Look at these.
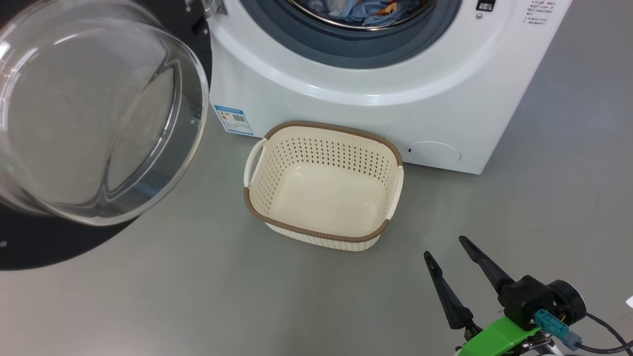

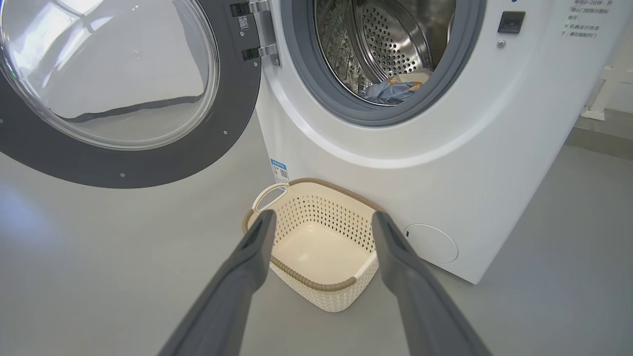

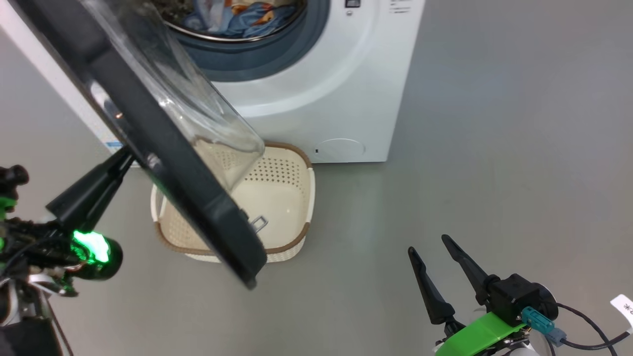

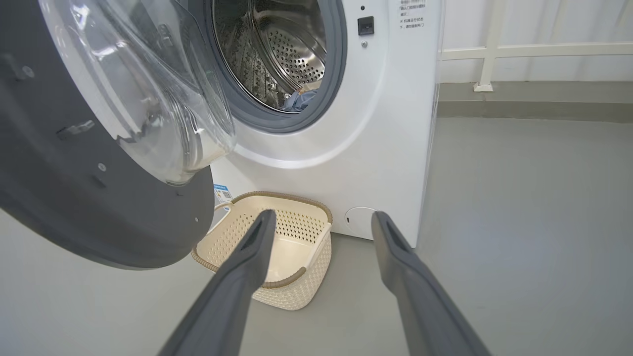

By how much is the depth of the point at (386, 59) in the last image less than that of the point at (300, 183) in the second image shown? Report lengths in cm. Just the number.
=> 25.8
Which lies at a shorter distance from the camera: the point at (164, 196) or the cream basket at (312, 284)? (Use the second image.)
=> cream basket at (312, 284)
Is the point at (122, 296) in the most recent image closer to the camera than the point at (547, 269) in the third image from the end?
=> no
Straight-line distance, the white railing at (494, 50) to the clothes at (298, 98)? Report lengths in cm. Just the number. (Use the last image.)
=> 73.9
